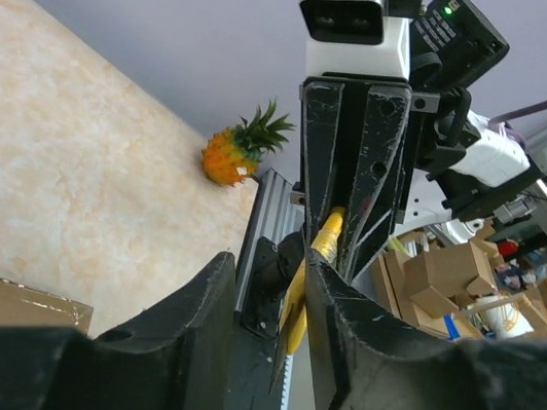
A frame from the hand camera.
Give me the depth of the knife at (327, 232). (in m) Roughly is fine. ~0.21 m
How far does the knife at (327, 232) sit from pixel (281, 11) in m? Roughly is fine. ~0.61 m
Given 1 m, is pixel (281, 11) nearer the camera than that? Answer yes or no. Yes
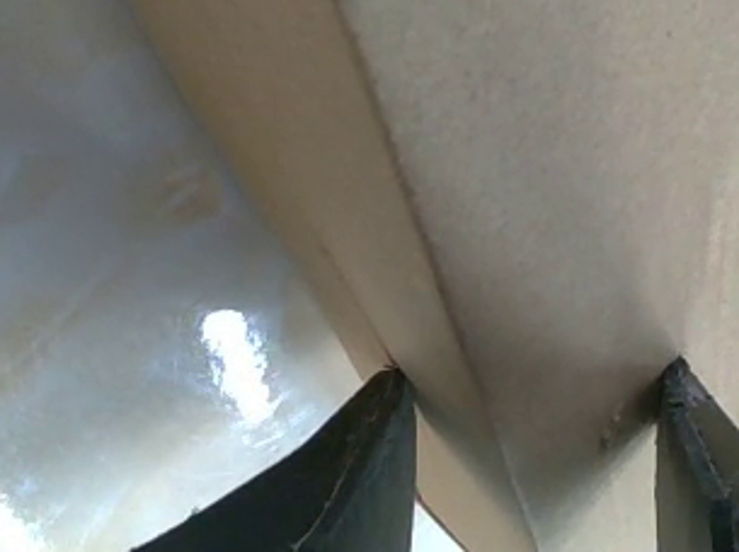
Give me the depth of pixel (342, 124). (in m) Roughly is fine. ~0.07 m
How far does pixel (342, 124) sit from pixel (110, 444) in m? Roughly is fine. ~0.09 m
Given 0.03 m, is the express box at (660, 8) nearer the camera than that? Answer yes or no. No
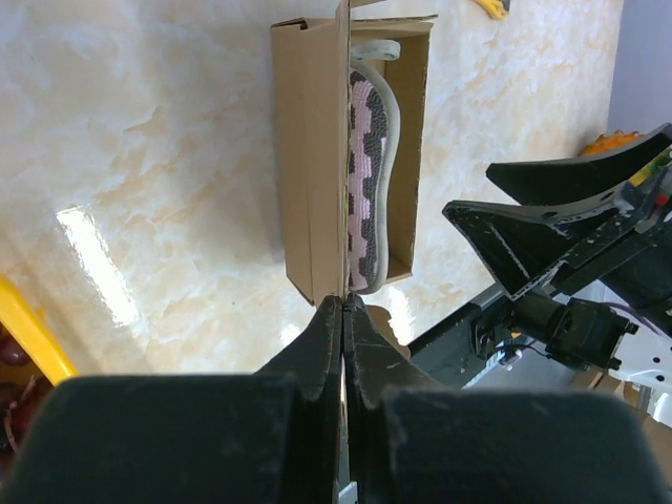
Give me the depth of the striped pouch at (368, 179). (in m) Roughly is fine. ~0.22 m
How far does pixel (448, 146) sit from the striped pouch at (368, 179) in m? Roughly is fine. ~0.24 m
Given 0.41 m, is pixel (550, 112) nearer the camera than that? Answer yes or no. No
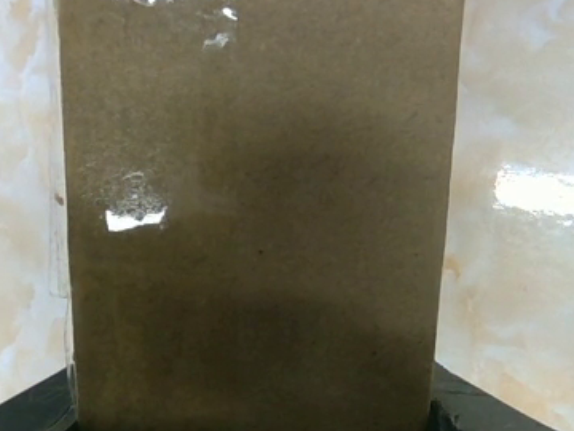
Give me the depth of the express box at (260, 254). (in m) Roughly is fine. ~0.08 m
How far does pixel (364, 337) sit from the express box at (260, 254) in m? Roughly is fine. ~0.02 m
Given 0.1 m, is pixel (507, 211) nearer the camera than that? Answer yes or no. No
